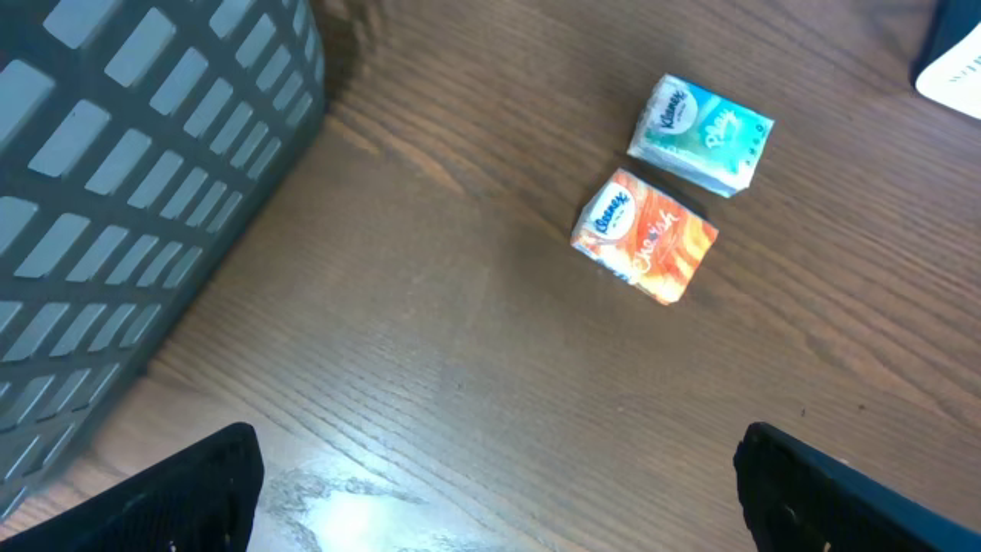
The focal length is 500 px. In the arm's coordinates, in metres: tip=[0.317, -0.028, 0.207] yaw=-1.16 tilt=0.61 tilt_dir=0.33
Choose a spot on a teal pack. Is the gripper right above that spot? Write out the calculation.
Teal pack: pixel (699, 137)
Going straight down, the gripper lands at: (472, 385)
Error right in the image ≈ 0.137 m
Error up in the image ≈ 0.152 m
Image right, in the arm's axes = (cos(yaw), sin(yaw)) = (cos(-1.16), sin(-1.16)) = (0.399, -0.917)
Image up, in the arm's axes = (-sin(yaw), cos(yaw)) = (0.917, 0.399)
Move = error right × image right + error up × image up = 0.137 × (0.399, -0.917) + 0.152 × (0.917, 0.399) = (0.194, -0.065) m
Goal = tip + move = (0.317, -0.028) + (0.194, -0.065) = (0.511, -0.093) m
Length of the move = √(0.194² + (-0.065)²) = 0.205 m
Lined up (within 0.02 m)? 0.205 ≥ 0.02, so no
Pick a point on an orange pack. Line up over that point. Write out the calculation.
Orange pack: pixel (638, 232)
Going straight down, the gripper lands at: (472, 385)
Error right in the image ≈ 0.098 m
Error up in the image ≈ 0.092 m
Image right, in the arm's axes = (cos(yaw), sin(yaw)) = (cos(-1.16), sin(-1.16)) = (0.399, -0.917)
Image up, in the arm's axes = (-sin(yaw), cos(yaw)) = (0.917, 0.399)
Move = error right × image right + error up × image up = 0.098 × (0.399, -0.917) + 0.092 × (0.917, 0.399) = (0.123, -0.053) m
Goal = tip + move = (0.317, -0.028) + (0.123, -0.053) = (0.440, -0.081) m
Length of the move = √(0.123² + (-0.053)²) = 0.134 m
Lined up already (within 0.02 m)? 0.134 ≥ 0.02, so no
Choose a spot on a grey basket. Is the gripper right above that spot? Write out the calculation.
Grey basket: pixel (161, 92)
Going straight down, the gripper lands at: (472, 385)
Error right in the image ≈ -0.116 m
Error up in the image ≈ 0.110 m
Image right, in the arm's axes = (cos(yaw), sin(yaw)) = (cos(-1.16), sin(-1.16)) = (0.399, -0.917)
Image up, in the arm's axes = (-sin(yaw), cos(yaw)) = (0.917, 0.399)
Move = error right × image right + error up × image up = -0.116 × (0.399, -0.917) + 0.110 × (0.917, 0.399) = (0.055, 0.150) m
Goal = tip + move = (0.317, -0.028) + (0.055, 0.150) = (0.372, 0.122) m
Length of the move = √(0.055² + 0.150²) = 0.160 m
Lined up (within 0.02 m)? 0.160 ≥ 0.02, so no
